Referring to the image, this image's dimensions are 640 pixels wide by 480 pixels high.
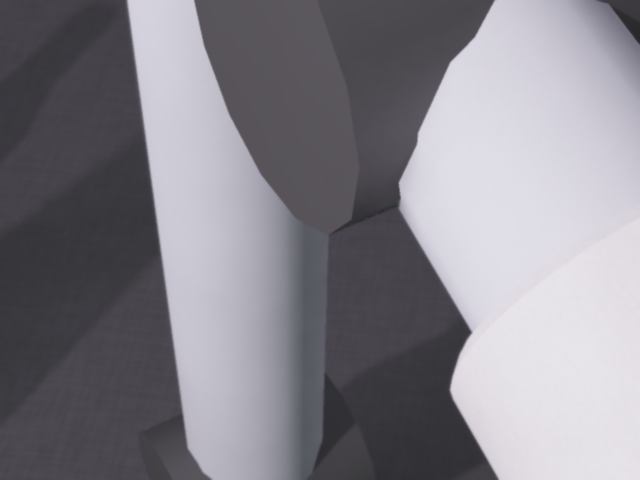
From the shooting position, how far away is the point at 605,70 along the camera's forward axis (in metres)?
0.209

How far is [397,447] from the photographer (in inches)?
26.11

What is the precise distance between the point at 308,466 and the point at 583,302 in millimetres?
313

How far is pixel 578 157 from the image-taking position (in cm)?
20.1

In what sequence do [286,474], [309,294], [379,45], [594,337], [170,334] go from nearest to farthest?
1. [594,337]
2. [379,45]
3. [309,294]
4. [286,474]
5. [170,334]

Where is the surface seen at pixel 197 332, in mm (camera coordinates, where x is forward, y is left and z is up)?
(404, 40, -30)

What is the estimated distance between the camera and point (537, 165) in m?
0.203

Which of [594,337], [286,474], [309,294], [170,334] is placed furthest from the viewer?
[170,334]

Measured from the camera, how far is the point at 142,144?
0.847 metres

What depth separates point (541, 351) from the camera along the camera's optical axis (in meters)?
0.189

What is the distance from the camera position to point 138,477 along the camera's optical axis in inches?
25.81

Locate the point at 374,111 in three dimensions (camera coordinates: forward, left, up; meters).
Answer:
(0.210, -0.009, 0.022)

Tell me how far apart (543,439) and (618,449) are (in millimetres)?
14

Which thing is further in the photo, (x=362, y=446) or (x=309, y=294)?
(x=362, y=446)

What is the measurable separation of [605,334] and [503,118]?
0.044 meters

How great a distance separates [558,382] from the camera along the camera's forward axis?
186mm

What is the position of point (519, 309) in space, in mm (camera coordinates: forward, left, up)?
(191, -31, -11)

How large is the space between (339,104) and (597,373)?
64 mm

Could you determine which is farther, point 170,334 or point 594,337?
point 170,334

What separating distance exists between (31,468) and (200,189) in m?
0.367

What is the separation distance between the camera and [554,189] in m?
0.201

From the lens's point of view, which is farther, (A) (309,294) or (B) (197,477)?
(B) (197,477)

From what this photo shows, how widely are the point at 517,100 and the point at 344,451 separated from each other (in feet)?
1.015
